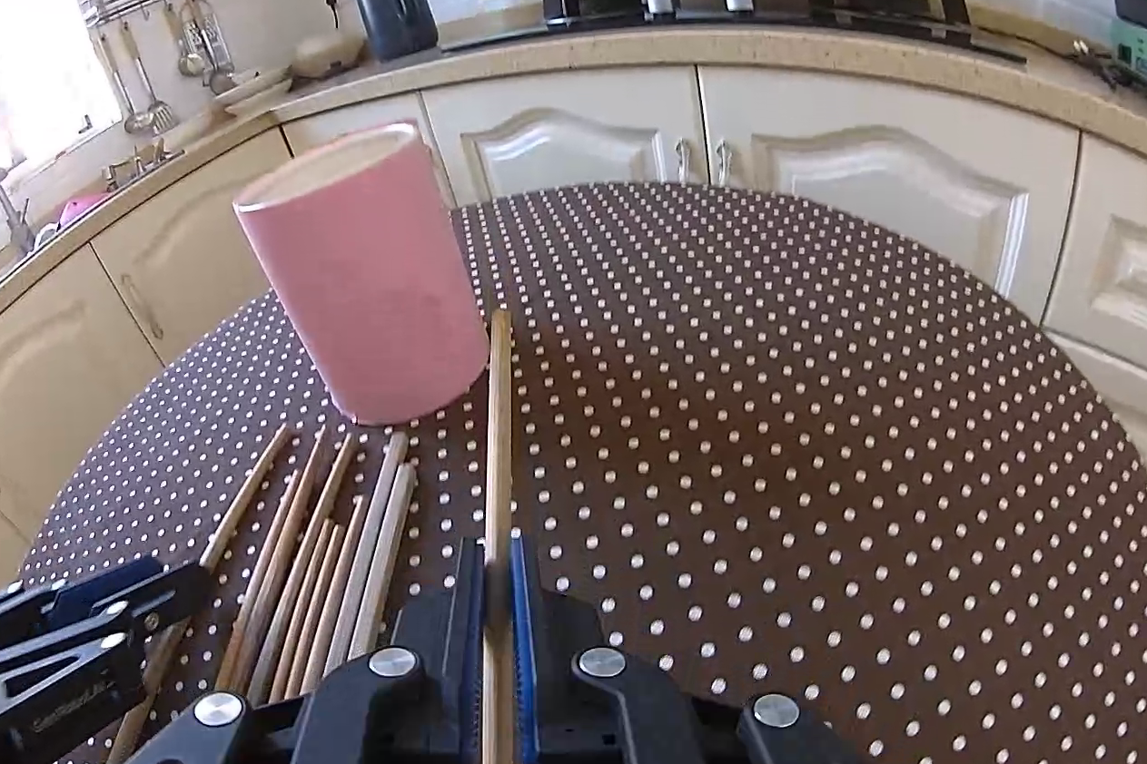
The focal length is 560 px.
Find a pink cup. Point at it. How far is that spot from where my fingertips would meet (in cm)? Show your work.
Where the fingertips would meet: pixel (502, 567), depth ≈ 12.9 cm
Pink cup: pixel (349, 232), depth ≈ 19.0 cm
Ahead = object depth - fingertip depth = 19.0 - 12.9 = 6.1 cm
Right of the fingertips ≈ -5.5 cm
Down from the fingertips ≈ -10.2 cm
Distance = sqrt(ahead^2 + right^2 + down^2) = sqrt(6.1^2 + (-5.5)^2 + (-10.2)^2) = 13.1 cm
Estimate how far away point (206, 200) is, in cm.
87.8
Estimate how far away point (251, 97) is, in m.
1.189
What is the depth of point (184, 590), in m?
0.177
